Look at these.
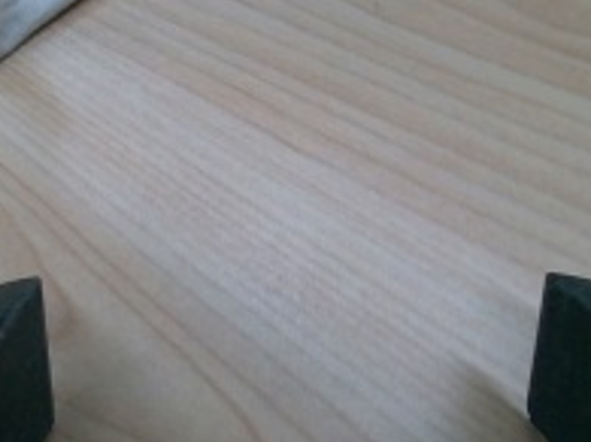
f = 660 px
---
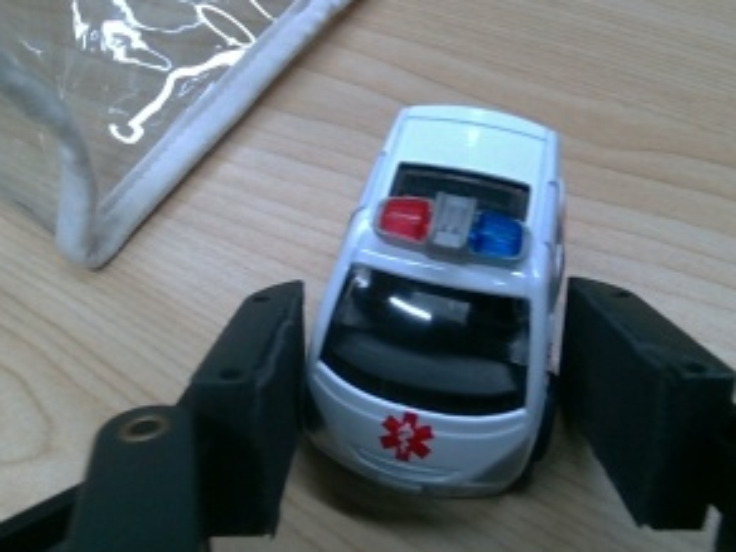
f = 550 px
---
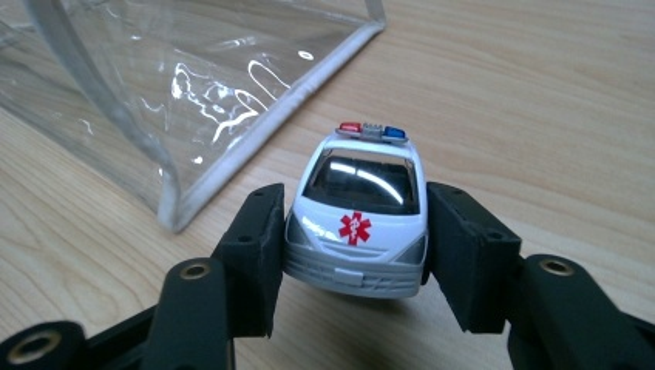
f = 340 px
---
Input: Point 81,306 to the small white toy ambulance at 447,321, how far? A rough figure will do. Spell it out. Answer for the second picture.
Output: nine centimetres
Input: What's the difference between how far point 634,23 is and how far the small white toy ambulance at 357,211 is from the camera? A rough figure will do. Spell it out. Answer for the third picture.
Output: fifteen centimetres
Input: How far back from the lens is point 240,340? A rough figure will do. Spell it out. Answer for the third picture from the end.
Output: eleven centimetres
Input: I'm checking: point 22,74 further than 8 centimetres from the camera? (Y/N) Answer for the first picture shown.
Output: Y
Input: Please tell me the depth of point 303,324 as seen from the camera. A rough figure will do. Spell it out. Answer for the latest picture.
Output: twelve centimetres
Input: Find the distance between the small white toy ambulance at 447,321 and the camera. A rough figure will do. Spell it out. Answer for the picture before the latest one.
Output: eight centimetres
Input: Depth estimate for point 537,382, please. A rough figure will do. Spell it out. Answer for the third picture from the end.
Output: ten centimetres
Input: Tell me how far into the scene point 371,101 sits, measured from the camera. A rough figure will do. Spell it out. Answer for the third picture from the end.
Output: fourteen centimetres
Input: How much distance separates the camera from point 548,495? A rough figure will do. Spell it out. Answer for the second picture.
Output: ten centimetres
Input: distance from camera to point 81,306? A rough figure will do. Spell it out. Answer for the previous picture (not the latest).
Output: twelve centimetres
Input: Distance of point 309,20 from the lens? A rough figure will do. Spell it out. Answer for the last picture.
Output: twenty-six centimetres
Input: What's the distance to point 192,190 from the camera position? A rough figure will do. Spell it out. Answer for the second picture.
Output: fourteen centimetres
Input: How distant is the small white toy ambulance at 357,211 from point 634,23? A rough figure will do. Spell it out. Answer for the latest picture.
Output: twenty-eight centimetres
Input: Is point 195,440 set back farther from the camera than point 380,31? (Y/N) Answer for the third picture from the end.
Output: N
